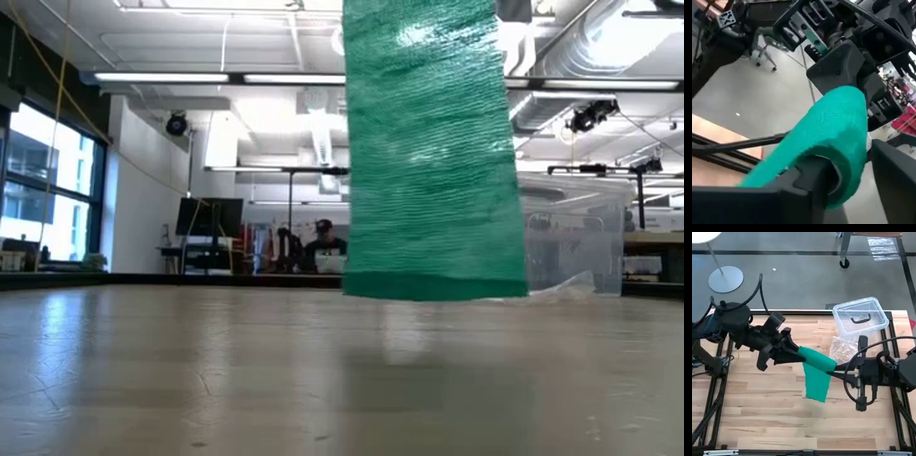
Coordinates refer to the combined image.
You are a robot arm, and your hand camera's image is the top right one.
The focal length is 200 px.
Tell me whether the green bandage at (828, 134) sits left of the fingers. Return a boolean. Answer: True
